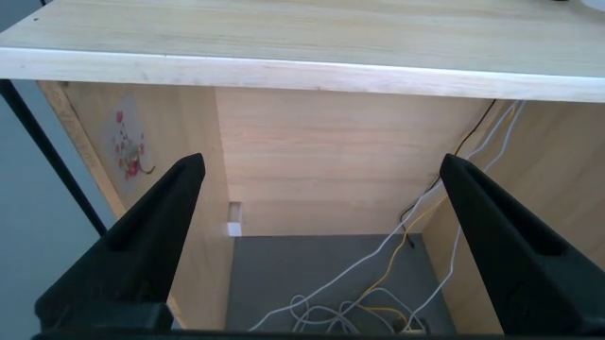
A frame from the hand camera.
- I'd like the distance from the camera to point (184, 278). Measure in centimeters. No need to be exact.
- Depth: 51 centimeters.
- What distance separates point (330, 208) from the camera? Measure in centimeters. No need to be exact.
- 109 centimeters or so.
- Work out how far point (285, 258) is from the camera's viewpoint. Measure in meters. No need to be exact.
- About 1.13 meters from the camera.
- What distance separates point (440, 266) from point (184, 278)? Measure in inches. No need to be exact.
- Close to 37 inches.
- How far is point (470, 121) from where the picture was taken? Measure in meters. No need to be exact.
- Its depth is about 0.86 meters.
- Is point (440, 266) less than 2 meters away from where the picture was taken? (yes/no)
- yes
